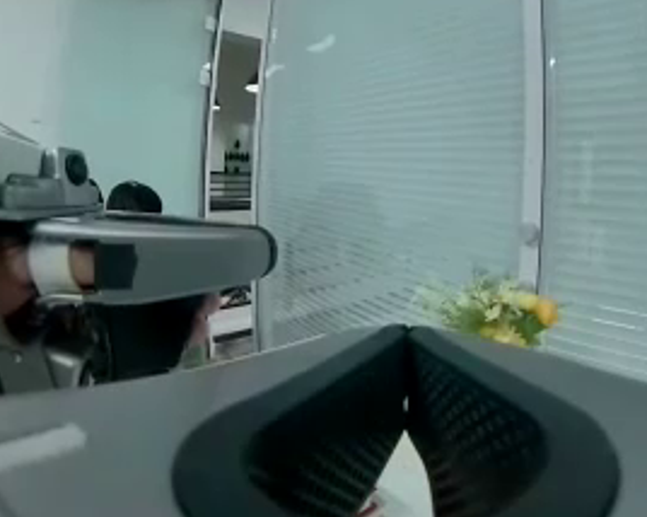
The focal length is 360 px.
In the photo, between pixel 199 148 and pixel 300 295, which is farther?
pixel 199 148

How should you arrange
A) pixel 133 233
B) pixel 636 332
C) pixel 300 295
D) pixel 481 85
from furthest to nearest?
pixel 300 295 > pixel 481 85 > pixel 636 332 > pixel 133 233

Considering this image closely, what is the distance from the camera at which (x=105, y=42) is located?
1774 mm

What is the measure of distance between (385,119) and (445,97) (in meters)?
0.183

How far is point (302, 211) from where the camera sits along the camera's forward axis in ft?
3.757

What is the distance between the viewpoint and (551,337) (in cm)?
53.5

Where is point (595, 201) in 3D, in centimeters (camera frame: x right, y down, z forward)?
(39.1, -6.2, 43.6)

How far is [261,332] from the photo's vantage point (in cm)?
151.8

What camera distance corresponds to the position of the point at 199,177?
2.261 m

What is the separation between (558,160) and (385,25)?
55.5cm

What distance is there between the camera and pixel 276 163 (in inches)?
50.40

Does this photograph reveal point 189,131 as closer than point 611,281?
No

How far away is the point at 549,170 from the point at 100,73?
7.532 ft

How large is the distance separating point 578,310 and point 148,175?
223.0cm

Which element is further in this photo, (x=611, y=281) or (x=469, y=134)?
(x=469, y=134)

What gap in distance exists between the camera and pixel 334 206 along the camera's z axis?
3.283 ft

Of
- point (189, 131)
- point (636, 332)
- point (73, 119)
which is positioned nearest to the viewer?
point (636, 332)

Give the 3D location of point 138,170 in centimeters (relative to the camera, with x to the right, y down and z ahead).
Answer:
(-110.0, -46.2, 207.6)

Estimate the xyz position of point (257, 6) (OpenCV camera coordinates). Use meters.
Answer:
(-0.513, -1.598, 2.034)

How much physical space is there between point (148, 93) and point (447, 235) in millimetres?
2044

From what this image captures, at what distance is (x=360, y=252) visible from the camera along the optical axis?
92.1 cm

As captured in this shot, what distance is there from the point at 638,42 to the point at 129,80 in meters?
2.360

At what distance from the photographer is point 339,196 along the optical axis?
0.974 metres
